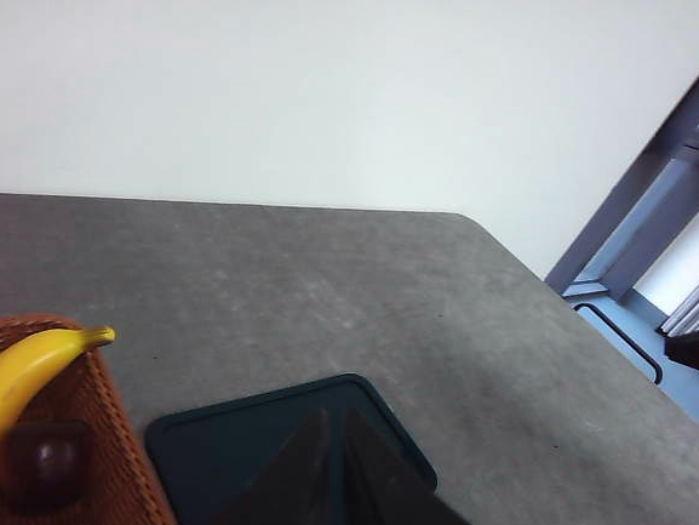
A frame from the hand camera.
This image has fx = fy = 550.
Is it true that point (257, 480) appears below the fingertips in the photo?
Yes.
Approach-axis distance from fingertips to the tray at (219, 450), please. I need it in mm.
301 mm more.
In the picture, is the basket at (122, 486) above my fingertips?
No.
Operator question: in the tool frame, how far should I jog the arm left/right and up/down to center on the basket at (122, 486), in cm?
You'd move 15.0 cm left and 19.2 cm down.
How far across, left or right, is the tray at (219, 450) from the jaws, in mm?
104 mm left, more or less.
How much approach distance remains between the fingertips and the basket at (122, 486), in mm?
Around 209 mm forward.
